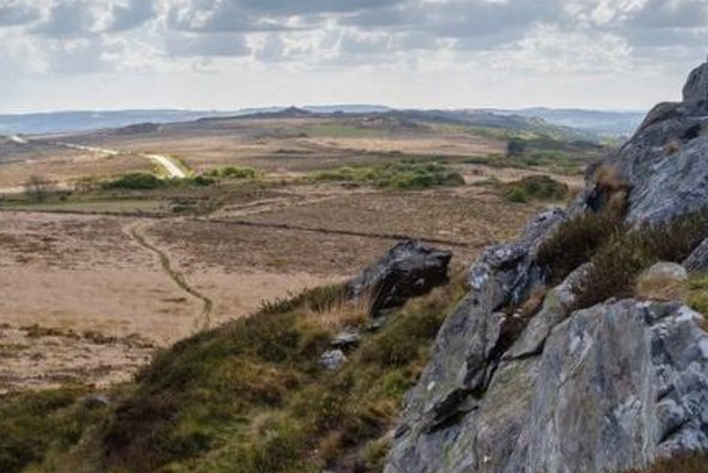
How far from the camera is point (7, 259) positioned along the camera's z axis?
236 ft

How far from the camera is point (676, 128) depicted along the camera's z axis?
1942 centimetres

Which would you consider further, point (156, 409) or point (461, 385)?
point (156, 409)

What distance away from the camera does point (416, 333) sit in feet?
60.4

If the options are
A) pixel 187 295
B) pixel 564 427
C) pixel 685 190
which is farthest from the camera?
pixel 187 295

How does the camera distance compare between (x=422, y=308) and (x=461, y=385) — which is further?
(x=422, y=308)

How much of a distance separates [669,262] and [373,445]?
5.20 meters

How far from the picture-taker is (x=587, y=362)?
8.51 meters

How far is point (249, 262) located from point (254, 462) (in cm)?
5468

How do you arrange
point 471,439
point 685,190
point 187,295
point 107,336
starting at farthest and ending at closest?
1. point 187,295
2. point 107,336
3. point 685,190
4. point 471,439

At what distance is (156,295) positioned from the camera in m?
58.7

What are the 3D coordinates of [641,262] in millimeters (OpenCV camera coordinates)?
(3030, 298, 11256)

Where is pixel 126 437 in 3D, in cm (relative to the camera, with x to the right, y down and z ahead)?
(-416, 369, 1828)

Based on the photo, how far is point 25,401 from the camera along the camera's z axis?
25400 millimetres

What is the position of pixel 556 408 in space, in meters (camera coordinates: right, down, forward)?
(1.66, 1.43, 8.60)

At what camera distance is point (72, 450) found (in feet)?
62.7

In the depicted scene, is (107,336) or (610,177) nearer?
(610,177)

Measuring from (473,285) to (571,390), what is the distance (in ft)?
22.0

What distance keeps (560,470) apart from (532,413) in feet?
4.26

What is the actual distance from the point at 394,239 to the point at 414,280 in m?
55.2

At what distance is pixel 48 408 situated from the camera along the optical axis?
24.0 meters

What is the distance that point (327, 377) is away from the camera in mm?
18799

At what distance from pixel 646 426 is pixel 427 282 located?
603 inches
